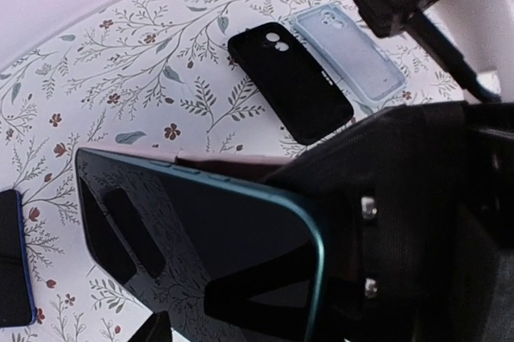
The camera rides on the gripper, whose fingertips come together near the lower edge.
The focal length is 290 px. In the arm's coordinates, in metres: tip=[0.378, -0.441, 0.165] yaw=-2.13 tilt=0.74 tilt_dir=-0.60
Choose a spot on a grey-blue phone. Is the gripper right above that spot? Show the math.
Grey-blue phone: pixel (225, 255)
Spot straight below the gripper: (236, 326)
Error right in the image ~ -0.004 m
Error up in the image ~ 0.025 m
Image right, in the arm's axes = (cos(yaw), sin(yaw)) = (cos(-2.13), sin(-2.13)) = (-0.531, -0.848)
Image up, in the arm's axes = (-sin(yaw), cos(yaw)) = (0.848, -0.531)
Move = error right * image right + error up * image up = -0.004 * (-0.531, -0.848) + 0.025 * (0.848, -0.531) = (0.023, -0.010) m
Goal = tip + move = (0.378, -0.441) + (0.023, -0.010) = (0.401, -0.451) m
Distance to move = sqrt(0.023**2 + (-0.010)**2) = 0.025 m
Lined up (within 0.02 m)? 0.025 >= 0.02, so no
